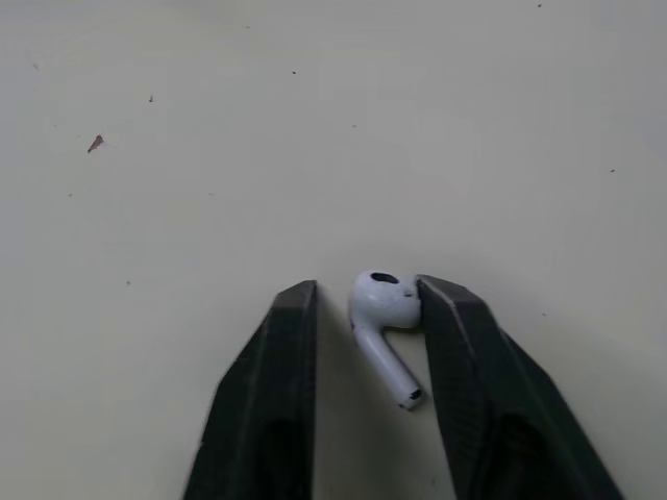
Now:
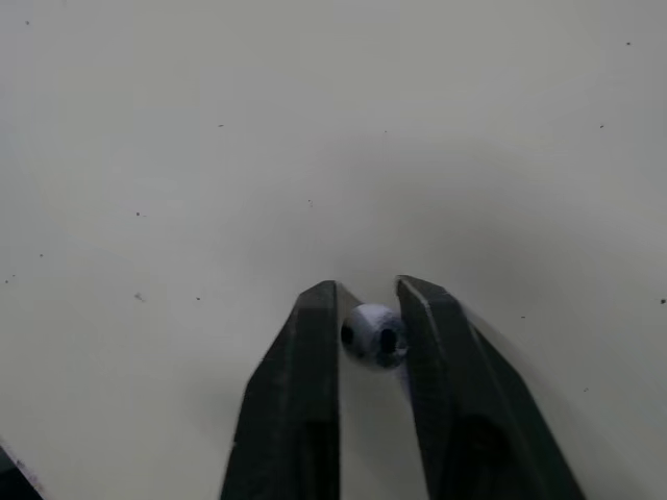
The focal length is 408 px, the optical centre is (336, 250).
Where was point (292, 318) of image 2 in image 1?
on the gripper
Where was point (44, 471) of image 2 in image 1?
out of view
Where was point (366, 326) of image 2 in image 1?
moved
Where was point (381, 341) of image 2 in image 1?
moved
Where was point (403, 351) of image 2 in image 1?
on the gripper
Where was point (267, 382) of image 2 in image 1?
on the gripper
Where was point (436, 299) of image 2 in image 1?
on the gripper
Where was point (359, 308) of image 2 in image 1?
moved
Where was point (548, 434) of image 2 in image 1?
on the gripper
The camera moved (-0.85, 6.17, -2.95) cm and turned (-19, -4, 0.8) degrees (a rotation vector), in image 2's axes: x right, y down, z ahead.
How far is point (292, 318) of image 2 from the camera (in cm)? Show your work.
Match in image 1: it moves with the camera, so can't triangulate
Depth: about 7.9 cm
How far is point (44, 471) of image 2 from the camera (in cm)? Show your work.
Match in image 1: out of view, so can't triangulate
Depth: about 11.3 cm
